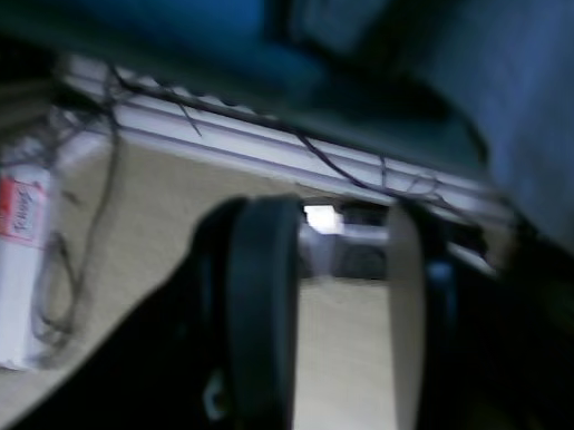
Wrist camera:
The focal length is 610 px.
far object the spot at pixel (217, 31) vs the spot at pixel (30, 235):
the spot at pixel (30, 235)
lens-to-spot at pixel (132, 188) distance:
877 mm
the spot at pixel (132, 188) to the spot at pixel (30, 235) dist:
144 mm
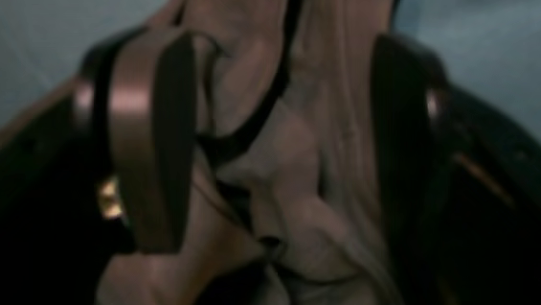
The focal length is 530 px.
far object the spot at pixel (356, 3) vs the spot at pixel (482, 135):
the spot at pixel (356, 3)
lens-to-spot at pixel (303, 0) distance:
189 mm
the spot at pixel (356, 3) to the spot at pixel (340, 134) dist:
47 mm
